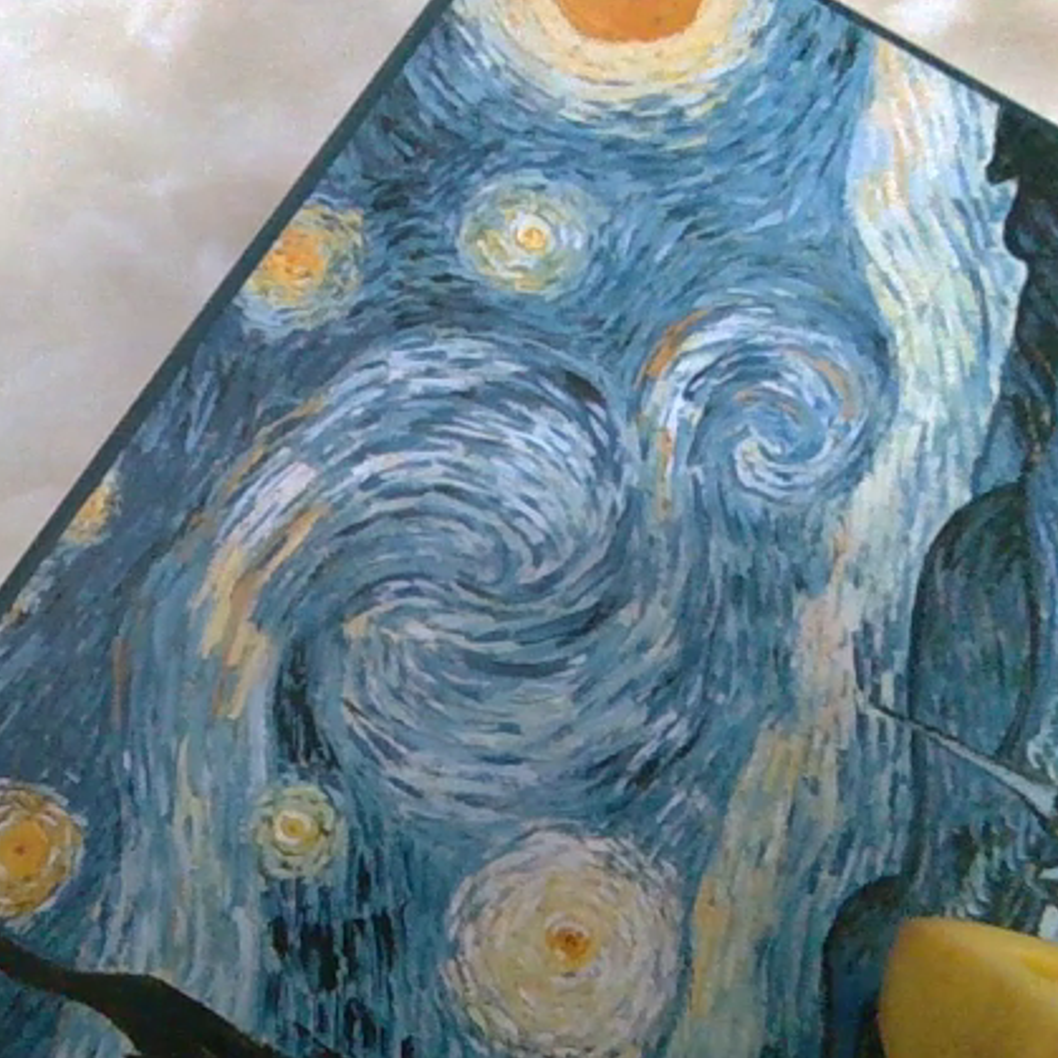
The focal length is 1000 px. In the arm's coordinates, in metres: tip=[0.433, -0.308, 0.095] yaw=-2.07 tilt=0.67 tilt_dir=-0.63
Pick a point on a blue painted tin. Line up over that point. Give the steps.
Blue painted tin: at (556, 619)
Going straight down, the gripper lands at: (394, 961)
Offset right in the picture: about 0.017 m
Offset up in the picture: about 0.034 m
Picture right, in the arm's axes = (cos(yaw), sin(yaw)) = (cos(-2.07), sin(-2.07)) = (-0.479, -0.878)
Picture up, in the arm's axes = (-sin(yaw), cos(yaw)) = (0.878, -0.479)
Move = offset right * picture right + offset up * picture up = 0.017 * (-0.479, -0.878) + 0.034 * (0.878, -0.479) = (0.022, -0.031) m
Goal = tip + move = (0.433, -0.308) + (0.022, -0.031) = (0.455, -0.339) m
Distance to move = sqrt(0.022^2 + (-0.031)^2) = 0.038 m
Lined up to begin with (within 0.02 m)? 0.038 >= 0.02, so no
